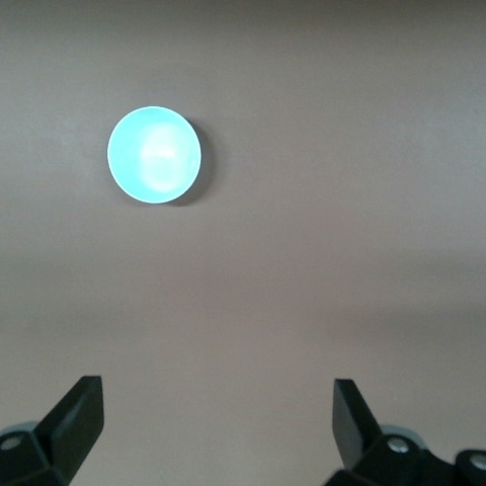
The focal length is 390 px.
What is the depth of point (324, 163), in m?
0.52
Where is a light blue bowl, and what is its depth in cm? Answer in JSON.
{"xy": [154, 146], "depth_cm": 52.8}
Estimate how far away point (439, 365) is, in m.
0.55
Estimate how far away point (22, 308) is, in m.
0.58
